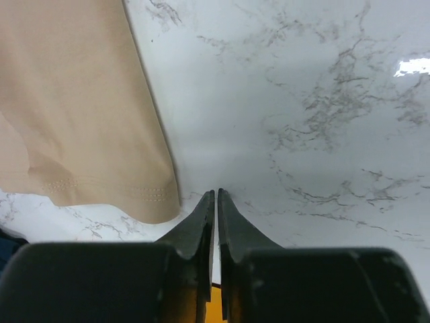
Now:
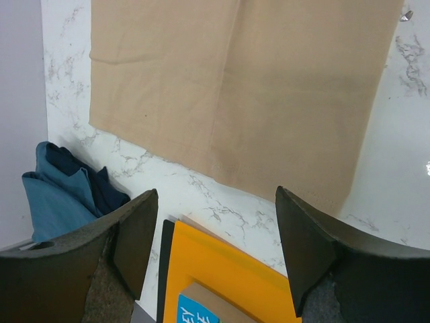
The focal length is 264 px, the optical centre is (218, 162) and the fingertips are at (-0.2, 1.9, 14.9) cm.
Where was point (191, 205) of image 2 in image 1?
[72, 229]
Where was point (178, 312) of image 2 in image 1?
out of view
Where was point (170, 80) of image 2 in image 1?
out of view
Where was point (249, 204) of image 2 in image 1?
[112, 213]
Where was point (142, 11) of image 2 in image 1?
out of view
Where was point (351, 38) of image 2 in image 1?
out of view
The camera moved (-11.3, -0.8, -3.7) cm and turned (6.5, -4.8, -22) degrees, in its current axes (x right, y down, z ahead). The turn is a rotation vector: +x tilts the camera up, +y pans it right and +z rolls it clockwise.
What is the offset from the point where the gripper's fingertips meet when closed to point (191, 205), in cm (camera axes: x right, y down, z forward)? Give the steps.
In image 1: (72, 229)
Lens distortion: small
With the camera's turn undone = (72, 229) rotated by (-6.5, 4.8, 22) degrees = (77, 202)
Disparity in x = 77 − 191 = -114 px
Pixels from centre = 77 − 218 = -141 px
Depth = (focal length × move right − pixels from centre × move ahead) ÷ disparity = (264 × (-11.3) − (-141) × (-3.7)) ÷ (-114) = (-2983.2 − 521.7) ÷ (-114) = -3504.9 ÷ (-114) = 30.7 cm
Right of the camera = (x − centre x) × depth ÷ focal length = (191 − 218) × 30.7 ÷ 264 = -3.1 cm
Down from the camera = (y − centre y) × depth ÷ focal length = (205 − 162) × 30.7 ÷ 264 = 5.0 cm
Offset = (right, down, depth) − fingertips = (-3.1, 5.0, 30.7) − (-0.2, 1.9, 14.9) = (-2.9, 3.1, 15.8) cm
Would the fingertips close on that exact spot? no
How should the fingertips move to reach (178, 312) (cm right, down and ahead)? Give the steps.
In image 1: out of view, so can't triangulate
Estimated depth ≈ 29.3 cm
Right of the camera ≈ -4.5 cm
Down from the camera ≈ 16.8 cm
Offset = (right, down, depth) − fingertips = (-4.5, 16.8, 29.3) − (-0.2, 1.9, 14.9) = (-4.3, 14.9, 14.4) cm
Would the fingertips close on that exact spot? no
